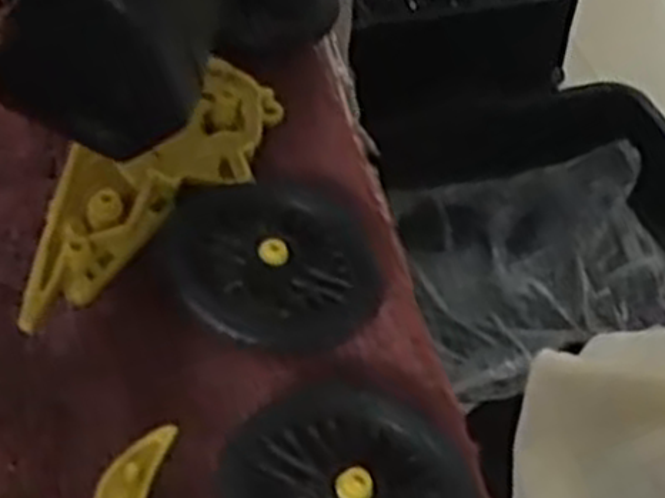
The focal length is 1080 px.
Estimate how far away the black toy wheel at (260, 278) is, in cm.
19.2
